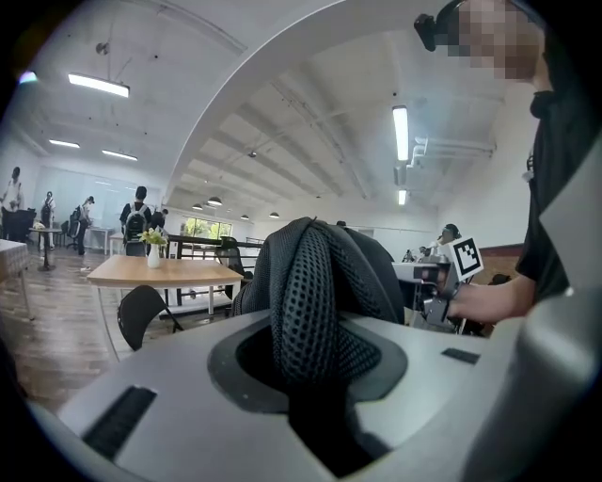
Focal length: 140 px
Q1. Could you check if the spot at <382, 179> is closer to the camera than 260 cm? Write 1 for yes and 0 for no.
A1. 0

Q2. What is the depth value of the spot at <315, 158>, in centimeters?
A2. 416.4

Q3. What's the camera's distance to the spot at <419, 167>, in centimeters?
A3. 218.3

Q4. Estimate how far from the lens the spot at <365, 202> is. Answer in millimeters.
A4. 6050

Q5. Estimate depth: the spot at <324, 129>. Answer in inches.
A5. 98.5

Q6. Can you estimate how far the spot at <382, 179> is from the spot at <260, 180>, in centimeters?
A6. 524.7

